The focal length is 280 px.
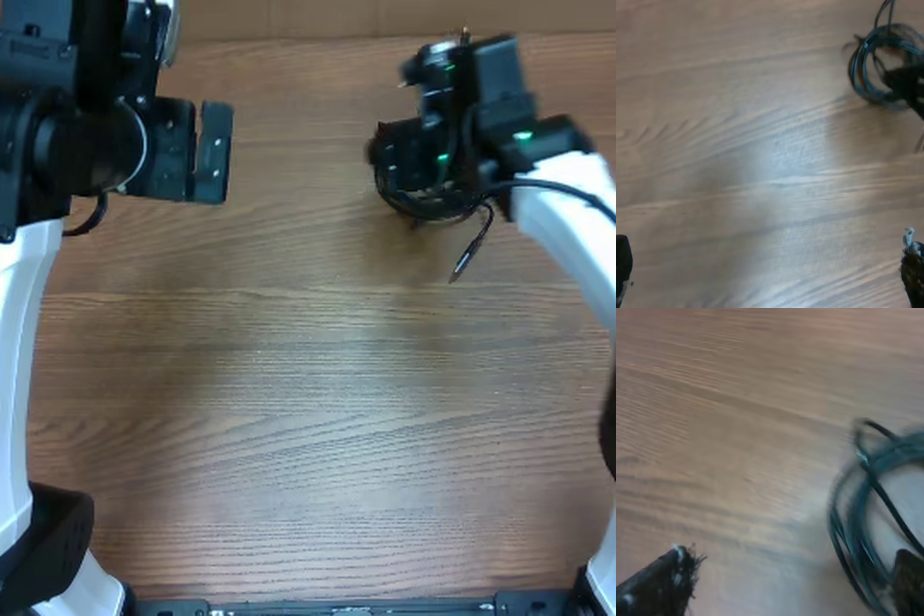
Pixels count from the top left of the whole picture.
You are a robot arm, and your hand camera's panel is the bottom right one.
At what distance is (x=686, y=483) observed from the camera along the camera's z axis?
277mm

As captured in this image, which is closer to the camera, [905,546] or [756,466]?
[905,546]

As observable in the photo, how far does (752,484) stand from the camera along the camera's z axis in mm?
257

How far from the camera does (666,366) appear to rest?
325mm

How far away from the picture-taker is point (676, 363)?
321 millimetres

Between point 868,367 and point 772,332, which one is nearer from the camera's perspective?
point 868,367

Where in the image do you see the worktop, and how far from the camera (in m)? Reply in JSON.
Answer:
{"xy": [653, 410], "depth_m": 0.313}

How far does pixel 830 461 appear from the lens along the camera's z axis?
24.1 centimetres

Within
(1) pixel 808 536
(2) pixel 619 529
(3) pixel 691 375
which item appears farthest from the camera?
(3) pixel 691 375

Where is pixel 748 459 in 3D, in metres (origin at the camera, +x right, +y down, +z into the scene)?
(-0.020, -0.002, 0.264)

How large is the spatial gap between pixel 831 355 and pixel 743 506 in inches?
6.60

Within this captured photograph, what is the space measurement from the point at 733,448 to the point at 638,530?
12.1cm

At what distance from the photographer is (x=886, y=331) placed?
0.843 ft

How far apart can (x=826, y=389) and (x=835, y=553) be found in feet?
0.487

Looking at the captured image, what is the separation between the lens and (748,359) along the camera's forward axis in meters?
0.295

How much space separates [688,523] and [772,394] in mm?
147

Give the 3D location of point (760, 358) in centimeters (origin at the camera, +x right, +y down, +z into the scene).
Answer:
(-1.0, -10.7, 29.1)

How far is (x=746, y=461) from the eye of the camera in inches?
10.42
